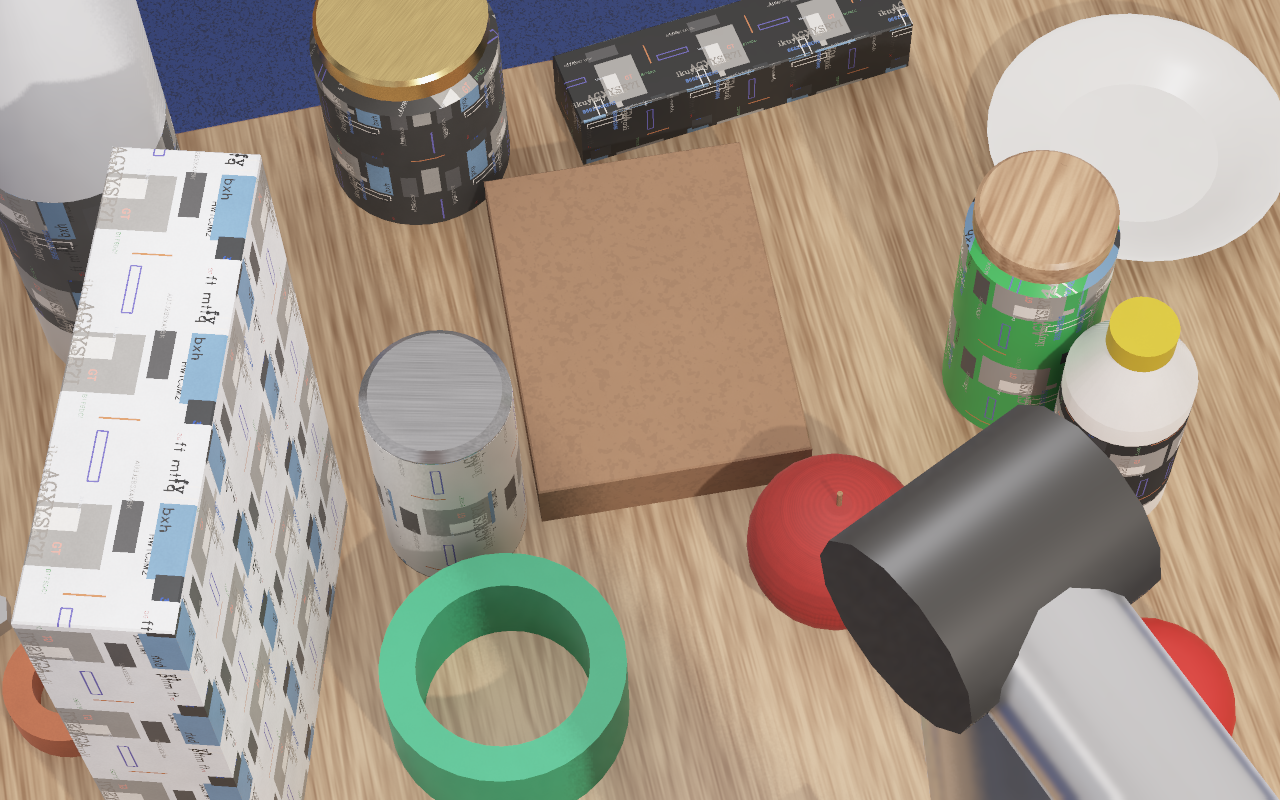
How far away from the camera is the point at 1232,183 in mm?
1321

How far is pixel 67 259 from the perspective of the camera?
1193 millimetres

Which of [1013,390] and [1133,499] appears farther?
[1013,390]

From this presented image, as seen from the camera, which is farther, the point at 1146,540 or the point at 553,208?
the point at 553,208

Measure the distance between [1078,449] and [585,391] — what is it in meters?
0.62

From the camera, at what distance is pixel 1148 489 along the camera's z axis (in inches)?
47.76

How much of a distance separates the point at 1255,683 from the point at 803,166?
0.34 m

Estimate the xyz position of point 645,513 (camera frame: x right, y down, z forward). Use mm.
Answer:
(3, 53, 1247)

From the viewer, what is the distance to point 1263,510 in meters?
1.24

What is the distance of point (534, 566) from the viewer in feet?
3.88

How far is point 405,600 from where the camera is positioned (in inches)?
46.24

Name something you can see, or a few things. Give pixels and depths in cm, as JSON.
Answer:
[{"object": "plate", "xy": [1149, 126], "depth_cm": 134.5}]

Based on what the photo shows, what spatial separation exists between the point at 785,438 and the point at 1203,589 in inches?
8.00

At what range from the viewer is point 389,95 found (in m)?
1.23

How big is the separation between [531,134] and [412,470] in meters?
0.28

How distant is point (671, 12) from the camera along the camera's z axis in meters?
2.45

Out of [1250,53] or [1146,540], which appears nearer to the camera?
[1146,540]

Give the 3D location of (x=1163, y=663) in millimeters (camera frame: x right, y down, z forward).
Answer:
(123, 62, 630)
